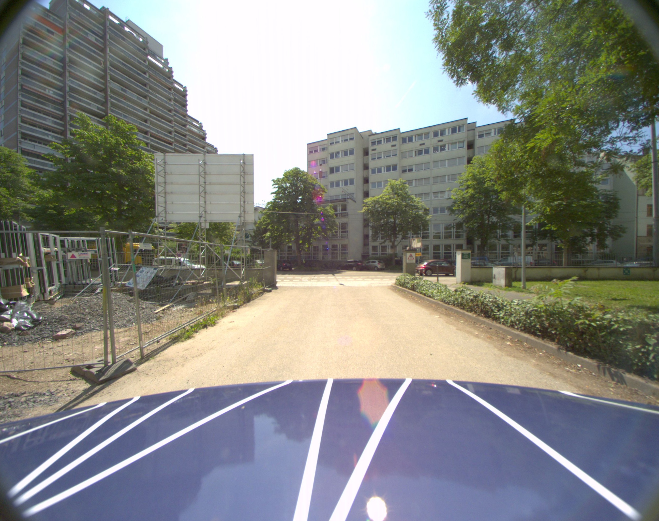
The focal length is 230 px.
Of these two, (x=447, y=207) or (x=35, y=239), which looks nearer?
(x=35, y=239)

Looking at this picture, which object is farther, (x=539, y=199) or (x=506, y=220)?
(x=506, y=220)

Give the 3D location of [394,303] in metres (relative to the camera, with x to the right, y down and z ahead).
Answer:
(2.29, 1.45, 8.35)

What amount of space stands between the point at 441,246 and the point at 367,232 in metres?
13.9

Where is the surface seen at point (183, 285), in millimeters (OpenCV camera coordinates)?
(-6566, 995, 10295)

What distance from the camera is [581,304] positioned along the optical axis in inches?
278

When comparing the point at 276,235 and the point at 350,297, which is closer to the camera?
the point at 350,297

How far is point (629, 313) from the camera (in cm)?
584

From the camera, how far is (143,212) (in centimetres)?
1531

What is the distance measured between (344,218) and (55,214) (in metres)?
38.7

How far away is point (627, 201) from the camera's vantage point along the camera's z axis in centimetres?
4036

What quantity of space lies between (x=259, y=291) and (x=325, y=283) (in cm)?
733

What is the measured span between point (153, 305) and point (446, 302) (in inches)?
394

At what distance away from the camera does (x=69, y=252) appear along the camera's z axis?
10171 mm

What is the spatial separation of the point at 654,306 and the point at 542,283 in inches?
254

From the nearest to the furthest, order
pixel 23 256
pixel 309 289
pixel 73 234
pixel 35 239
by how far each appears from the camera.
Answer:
pixel 23 256, pixel 35 239, pixel 309 289, pixel 73 234

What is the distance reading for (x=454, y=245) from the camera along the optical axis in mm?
40629

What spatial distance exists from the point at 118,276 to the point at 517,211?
1717 centimetres

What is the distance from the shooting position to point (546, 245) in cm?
4042

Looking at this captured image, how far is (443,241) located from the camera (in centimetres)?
4137

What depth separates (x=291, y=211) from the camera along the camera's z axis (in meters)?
29.4

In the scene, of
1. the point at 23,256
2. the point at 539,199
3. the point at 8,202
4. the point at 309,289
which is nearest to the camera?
the point at 539,199

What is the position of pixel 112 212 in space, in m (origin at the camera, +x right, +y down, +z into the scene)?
(-15.22, -3.54, 16.12)
